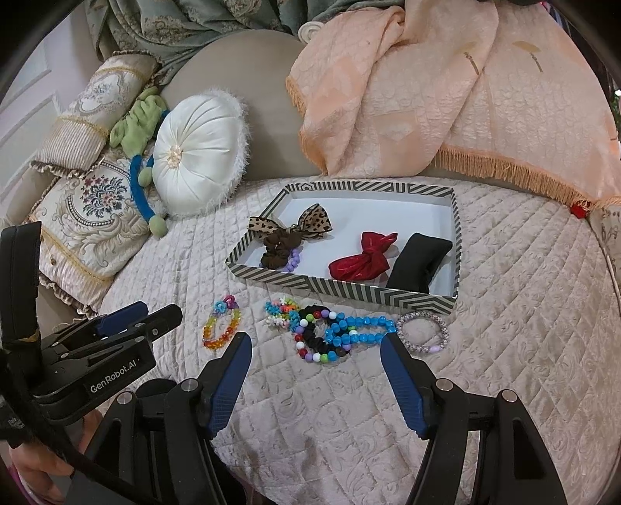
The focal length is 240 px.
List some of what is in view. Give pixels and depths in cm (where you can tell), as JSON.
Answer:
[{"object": "lilac bracelet", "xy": [423, 330]}, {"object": "blue bead bracelet", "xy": [357, 328]}, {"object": "leopard bow", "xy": [311, 223], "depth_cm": 38.1}, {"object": "orange-yellow bead bracelet", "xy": [221, 328]}, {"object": "white round cushion", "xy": [198, 155], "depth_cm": 50.8}, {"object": "peach fringed throw", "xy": [446, 97], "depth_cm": 29.0}]

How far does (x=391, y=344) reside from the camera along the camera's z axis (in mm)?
102

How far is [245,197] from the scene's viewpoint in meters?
0.59

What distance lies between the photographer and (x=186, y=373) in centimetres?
28.6

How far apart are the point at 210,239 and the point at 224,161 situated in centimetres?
20.2

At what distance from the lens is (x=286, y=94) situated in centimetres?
46.9

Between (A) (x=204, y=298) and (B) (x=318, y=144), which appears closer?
(A) (x=204, y=298)

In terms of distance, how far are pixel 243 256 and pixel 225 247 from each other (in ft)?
0.30

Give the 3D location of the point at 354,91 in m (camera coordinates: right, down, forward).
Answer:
(0.085, -0.371, 0.374)

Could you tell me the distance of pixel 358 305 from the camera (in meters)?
0.29

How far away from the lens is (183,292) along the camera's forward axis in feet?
1.31

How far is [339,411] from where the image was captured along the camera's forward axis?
0.21 m

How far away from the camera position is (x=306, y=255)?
14.62 inches

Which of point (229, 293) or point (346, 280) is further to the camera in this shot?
point (229, 293)

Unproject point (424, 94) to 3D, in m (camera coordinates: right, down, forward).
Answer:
(0.209, -0.338, 0.317)

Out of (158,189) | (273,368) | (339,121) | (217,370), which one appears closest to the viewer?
(217,370)

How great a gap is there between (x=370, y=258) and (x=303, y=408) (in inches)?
7.80

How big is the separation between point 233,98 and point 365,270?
0.59 m
